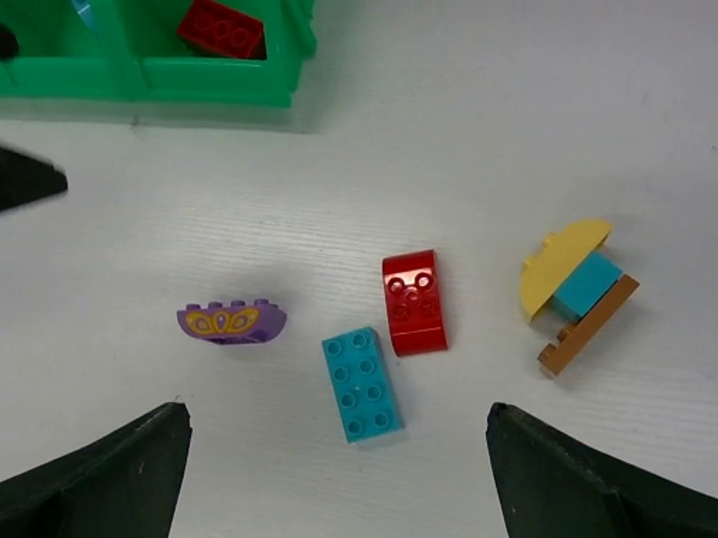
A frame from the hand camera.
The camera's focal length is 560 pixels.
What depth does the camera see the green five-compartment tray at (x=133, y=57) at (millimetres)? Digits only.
368
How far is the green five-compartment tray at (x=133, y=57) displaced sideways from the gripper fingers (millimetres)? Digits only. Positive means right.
-136
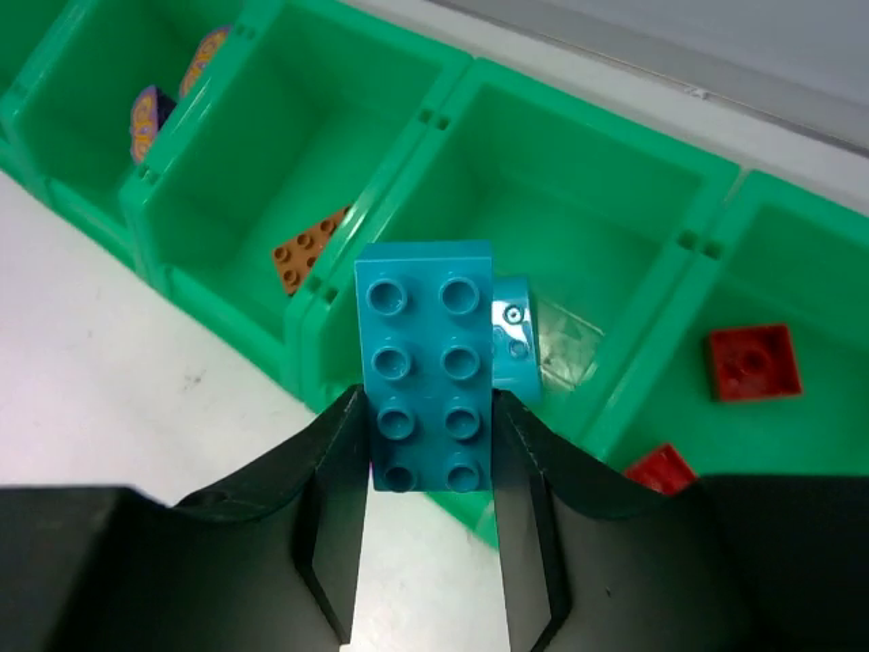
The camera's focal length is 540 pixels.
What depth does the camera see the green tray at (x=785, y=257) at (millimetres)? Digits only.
213
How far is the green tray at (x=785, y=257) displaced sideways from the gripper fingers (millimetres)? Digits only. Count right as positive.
142
